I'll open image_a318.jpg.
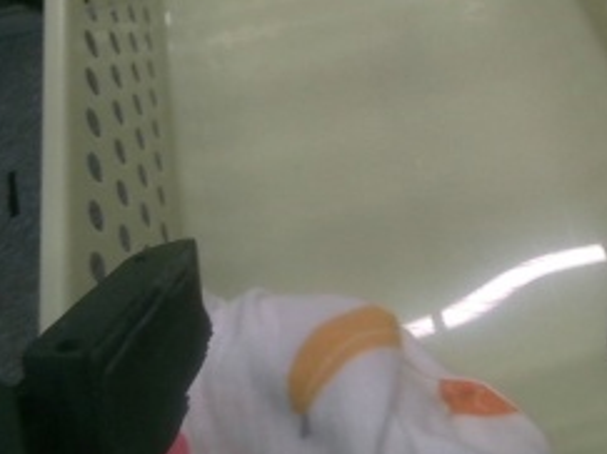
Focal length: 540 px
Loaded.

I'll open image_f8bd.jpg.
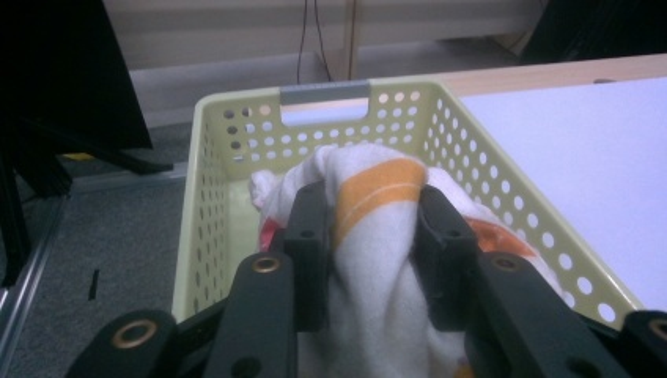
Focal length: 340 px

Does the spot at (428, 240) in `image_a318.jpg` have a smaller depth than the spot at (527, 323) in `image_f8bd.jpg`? No
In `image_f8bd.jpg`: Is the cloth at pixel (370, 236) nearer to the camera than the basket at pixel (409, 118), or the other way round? The cloth
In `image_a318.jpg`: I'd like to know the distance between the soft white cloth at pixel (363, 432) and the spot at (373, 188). 12.3 cm
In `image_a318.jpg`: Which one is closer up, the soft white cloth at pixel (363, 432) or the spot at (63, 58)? The soft white cloth at pixel (363, 432)
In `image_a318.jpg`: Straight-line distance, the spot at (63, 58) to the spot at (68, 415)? 11.4 cm
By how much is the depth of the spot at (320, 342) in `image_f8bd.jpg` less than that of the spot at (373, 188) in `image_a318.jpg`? 13.3 cm
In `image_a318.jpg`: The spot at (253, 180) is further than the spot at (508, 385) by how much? 4.4 cm
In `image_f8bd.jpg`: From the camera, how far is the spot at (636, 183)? 34.1 cm
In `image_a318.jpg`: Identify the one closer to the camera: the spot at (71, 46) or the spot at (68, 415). The spot at (68, 415)
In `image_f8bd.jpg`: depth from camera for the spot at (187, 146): 131.1 cm
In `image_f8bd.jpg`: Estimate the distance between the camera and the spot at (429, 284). 7.9 cm
